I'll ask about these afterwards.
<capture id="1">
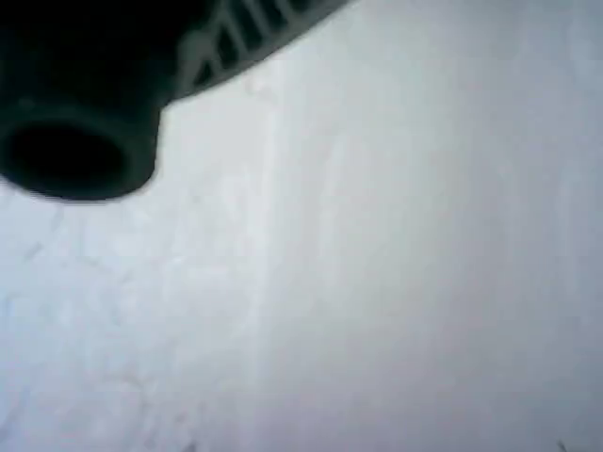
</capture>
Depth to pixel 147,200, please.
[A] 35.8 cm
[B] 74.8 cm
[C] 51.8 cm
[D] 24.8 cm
[D] 24.8 cm
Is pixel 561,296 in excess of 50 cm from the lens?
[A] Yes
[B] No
[B] No
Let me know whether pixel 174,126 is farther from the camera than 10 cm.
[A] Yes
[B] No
[A] Yes
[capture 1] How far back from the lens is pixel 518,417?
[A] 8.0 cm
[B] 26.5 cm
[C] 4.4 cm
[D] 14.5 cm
[B] 26.5 cm
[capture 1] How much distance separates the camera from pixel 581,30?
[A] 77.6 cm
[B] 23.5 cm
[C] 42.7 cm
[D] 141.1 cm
[B] 23.5 cm
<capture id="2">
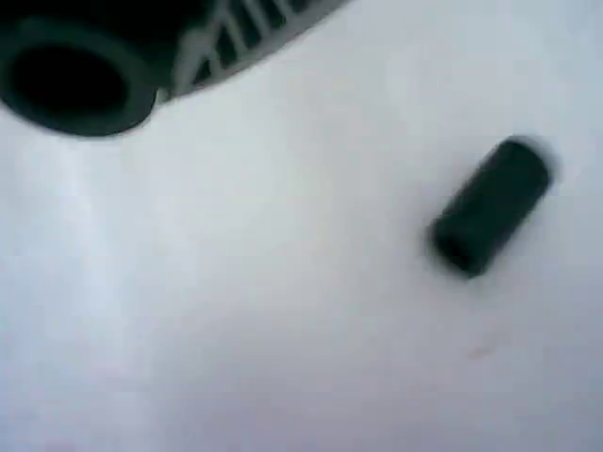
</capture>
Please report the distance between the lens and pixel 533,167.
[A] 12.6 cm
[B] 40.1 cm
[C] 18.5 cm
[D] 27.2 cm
[C] 18.5 cm
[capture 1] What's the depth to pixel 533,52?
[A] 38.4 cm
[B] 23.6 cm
[B] 23.6 cm
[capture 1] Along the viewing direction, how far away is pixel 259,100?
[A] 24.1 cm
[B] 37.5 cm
[A] 24.1 cm
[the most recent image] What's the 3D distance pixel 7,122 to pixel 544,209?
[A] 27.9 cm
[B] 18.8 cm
[A] 27.9 cm
